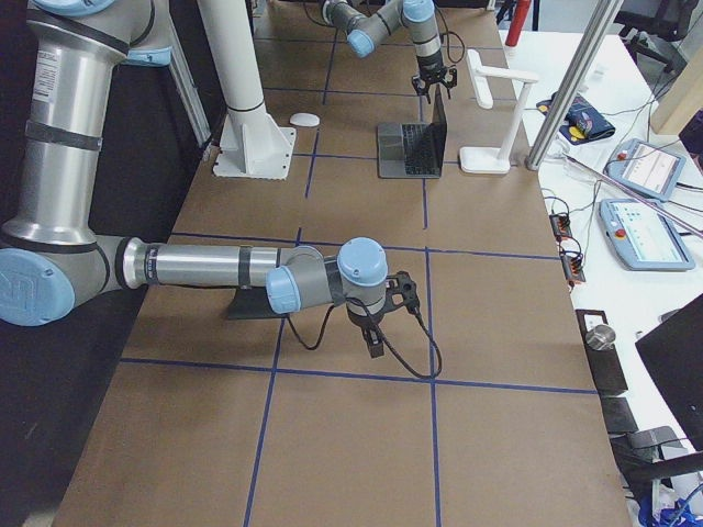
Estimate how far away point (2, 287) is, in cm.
55.2
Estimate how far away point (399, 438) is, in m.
0.932
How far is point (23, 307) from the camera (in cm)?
56.4
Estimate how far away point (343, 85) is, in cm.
173.6
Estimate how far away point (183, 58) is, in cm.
121.1
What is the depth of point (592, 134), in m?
1.696
